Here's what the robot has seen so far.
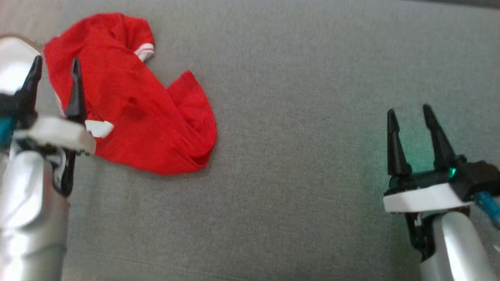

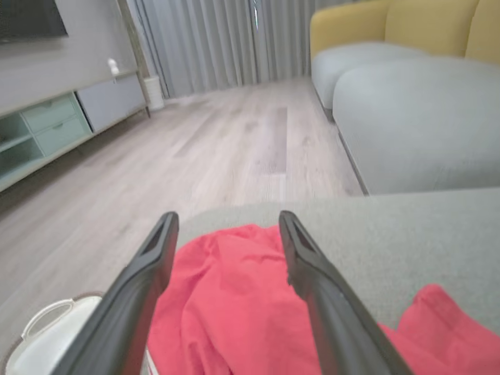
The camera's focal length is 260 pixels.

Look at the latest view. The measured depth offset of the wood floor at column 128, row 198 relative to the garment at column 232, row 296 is 41 inches.
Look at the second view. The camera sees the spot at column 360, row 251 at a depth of 11 inches.
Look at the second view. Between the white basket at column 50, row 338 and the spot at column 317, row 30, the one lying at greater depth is the spot at column 317, row 30.
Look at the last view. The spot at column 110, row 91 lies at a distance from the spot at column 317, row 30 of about 75 inches.
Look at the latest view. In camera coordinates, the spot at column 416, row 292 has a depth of 9 inches.
